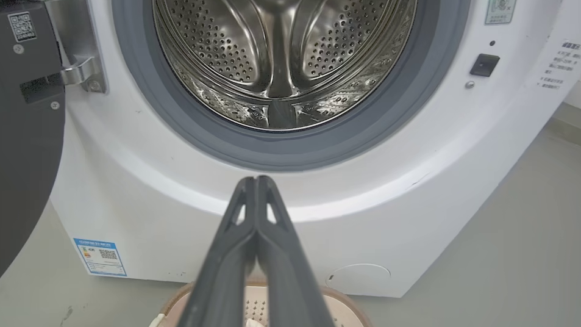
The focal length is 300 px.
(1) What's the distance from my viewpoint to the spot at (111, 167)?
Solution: 361 millimetres
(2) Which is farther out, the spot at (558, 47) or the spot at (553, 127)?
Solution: the spot at (553, 127)
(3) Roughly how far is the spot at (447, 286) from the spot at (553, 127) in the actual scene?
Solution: 1122 millimetres
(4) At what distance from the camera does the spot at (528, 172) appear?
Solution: 1070 millimetres
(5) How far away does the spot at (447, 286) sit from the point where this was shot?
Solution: 676 millimetres
